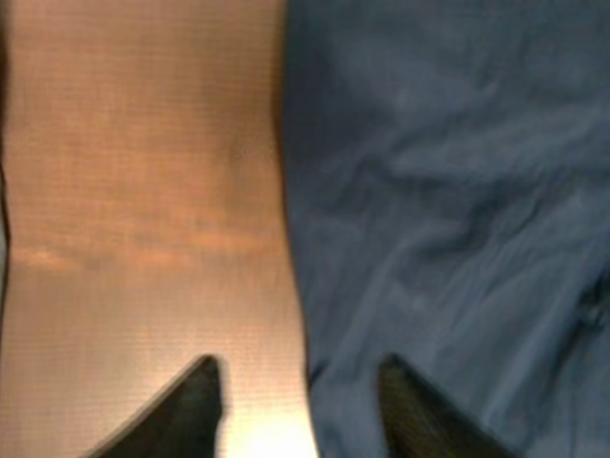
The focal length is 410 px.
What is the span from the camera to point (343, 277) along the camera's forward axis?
0.916ft

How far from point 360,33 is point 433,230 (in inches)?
5.89

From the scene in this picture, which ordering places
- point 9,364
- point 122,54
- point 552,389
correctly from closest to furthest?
point 9,364, point 122,54, point 552,389

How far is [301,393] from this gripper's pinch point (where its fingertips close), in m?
0.189

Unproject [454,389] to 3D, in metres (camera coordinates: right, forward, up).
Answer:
(0.103, 0.284, -0.111)

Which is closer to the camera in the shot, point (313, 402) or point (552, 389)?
point (313, 402)

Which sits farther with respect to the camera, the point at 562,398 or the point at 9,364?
the point at 562,398

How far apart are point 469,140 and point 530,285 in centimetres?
11.4

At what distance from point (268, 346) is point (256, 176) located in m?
0.112

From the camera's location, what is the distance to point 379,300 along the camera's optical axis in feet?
0.923

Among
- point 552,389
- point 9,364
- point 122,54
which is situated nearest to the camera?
point 9,364

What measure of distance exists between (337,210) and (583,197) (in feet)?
0.625

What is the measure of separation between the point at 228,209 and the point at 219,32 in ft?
0.398

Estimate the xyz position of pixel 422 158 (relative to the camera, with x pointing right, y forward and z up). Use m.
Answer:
(0.083, 0.294, 0.050)

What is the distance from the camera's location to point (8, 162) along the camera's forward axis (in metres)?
0.253

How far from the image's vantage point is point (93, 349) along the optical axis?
0.253m

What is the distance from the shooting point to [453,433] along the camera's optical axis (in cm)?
6.0

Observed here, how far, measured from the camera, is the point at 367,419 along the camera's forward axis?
0.273 metres

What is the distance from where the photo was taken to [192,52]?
276 millimetres

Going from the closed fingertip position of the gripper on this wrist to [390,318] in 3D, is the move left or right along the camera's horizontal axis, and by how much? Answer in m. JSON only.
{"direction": "right", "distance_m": 0.060}

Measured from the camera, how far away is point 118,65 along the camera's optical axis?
10.54 inches

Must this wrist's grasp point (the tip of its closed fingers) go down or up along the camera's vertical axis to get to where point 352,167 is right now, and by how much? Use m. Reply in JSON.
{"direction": "up", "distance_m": 0.076}

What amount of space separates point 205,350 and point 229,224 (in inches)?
3.23

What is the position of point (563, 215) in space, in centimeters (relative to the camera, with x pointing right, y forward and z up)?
(19.2, 30.7, 1.0)

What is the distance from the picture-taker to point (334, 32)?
0.291 meters

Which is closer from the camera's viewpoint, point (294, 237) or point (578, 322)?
point (294, 237)

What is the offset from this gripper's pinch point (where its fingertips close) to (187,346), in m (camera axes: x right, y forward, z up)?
(-0.073, 0.166, -0.041)
